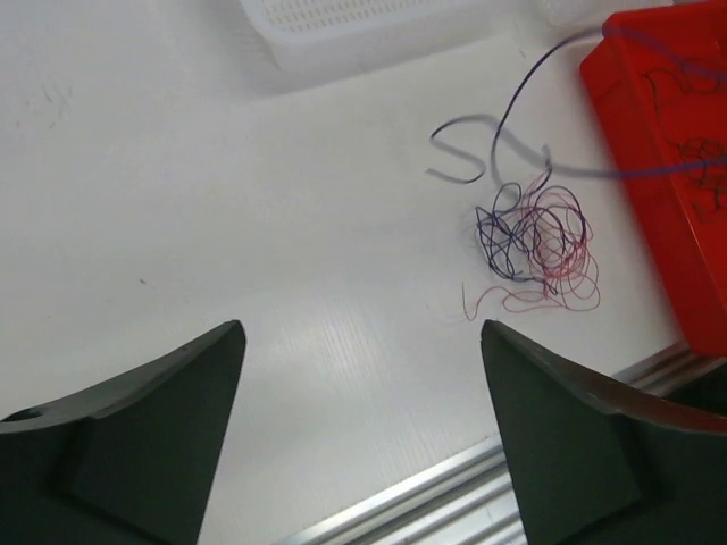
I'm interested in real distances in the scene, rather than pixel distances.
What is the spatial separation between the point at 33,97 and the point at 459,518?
1.966 feet

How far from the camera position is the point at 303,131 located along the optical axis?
0.490 metres

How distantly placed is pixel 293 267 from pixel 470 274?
197 mm

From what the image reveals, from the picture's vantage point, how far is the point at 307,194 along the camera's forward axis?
479mm

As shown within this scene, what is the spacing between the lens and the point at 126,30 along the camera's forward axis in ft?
1.545

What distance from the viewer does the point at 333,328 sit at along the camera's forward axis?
460 millimetres

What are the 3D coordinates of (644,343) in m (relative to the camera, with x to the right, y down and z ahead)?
(0.364, 0.066, 0.528)

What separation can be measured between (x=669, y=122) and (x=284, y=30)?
1.706 feet

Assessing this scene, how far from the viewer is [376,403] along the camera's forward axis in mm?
455

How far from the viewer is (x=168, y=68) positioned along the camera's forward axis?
0.473 meters

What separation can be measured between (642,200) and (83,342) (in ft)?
2.113

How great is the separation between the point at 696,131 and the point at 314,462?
654mm

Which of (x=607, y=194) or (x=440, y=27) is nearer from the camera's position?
(x=440, y=27)

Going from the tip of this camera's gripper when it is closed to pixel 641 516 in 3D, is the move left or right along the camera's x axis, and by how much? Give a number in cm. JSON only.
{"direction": "right", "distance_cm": 4.6}

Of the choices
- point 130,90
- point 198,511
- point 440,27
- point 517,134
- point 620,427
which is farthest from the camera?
point 517,134

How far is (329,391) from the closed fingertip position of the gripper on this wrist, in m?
0.312

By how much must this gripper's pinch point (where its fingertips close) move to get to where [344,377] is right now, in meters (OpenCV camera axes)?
(-0.001, 0.073, 0.304)

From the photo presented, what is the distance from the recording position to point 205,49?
484mm

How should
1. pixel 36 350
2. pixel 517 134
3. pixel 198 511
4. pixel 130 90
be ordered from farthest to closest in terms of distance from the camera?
1. pixel 517 134
2. pixel 130 90
3. pixel 36 350
4. pixel 198 511

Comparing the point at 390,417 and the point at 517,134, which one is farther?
the point at 517,134

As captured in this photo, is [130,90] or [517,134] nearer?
[130,90]

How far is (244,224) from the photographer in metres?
0.461

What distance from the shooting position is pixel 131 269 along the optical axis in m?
0.433

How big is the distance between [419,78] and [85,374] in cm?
47.7

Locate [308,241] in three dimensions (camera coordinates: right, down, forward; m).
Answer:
(-0.041, -0.050, 0.471)

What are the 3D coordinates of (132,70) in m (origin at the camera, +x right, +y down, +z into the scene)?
(-0.222, -0.229, 0.465)

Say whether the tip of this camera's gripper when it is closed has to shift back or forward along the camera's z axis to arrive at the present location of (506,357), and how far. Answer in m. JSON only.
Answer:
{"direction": "back", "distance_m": 0.025}
